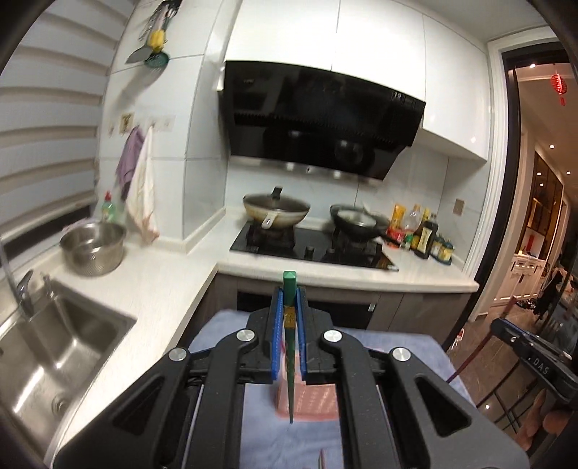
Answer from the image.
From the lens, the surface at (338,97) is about 30.9 inches away.
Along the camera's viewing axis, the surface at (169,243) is 30.0 inches out.
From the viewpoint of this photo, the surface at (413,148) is 47.3 inches away.
